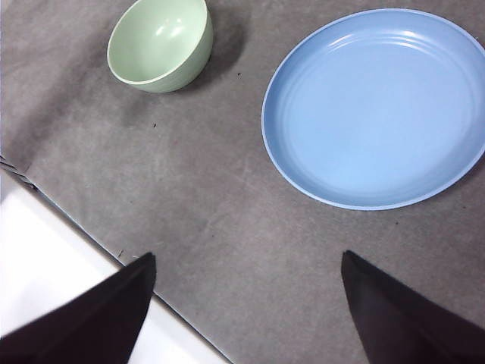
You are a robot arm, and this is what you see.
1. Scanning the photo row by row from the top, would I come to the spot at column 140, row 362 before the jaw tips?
No.
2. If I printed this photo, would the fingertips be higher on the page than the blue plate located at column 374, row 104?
No.
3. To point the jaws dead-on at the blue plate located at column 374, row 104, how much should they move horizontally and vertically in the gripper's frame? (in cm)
The alignment correction needed for the blue plate located at column 374, row 104 in the gripper's frame is 12.2 centimeters right and 2.1 centimeters up.
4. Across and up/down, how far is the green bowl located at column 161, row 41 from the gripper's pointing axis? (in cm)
The in-plane displacement from the gripper axis to the green bowl located at column 161, row 41 amounts to 12.0 centimeters left and 8.0 centimeters up.
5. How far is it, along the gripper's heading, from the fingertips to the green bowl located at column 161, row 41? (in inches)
I'd say 15.9 inches.
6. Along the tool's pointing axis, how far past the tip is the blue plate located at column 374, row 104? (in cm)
Close to 23.2 centimeters.
